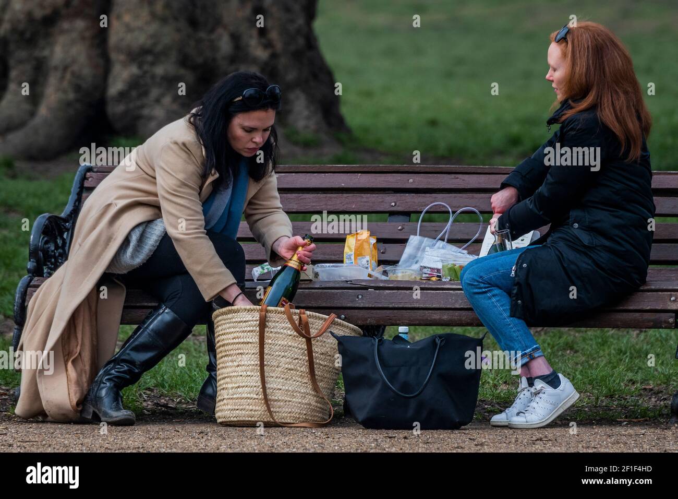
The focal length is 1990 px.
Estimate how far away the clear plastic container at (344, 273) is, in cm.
917.2
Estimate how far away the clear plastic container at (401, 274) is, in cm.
929.7
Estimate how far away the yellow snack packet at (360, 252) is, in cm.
948.4
